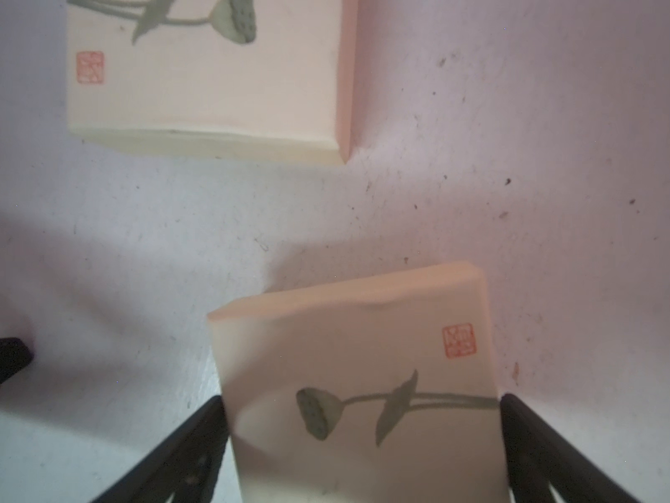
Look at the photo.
viewer distance to the lotus-print lift-off lid box seen at 194,77 ... 8.7 cm
sideways offset of the lotus-print lift-off lid box seen at 194,77 from fingertips ... Left: 5.3 cm
gripper-frame up/down to the lotus-print lift-off lid box seen at 194,77 ... Up: 9.4 cm
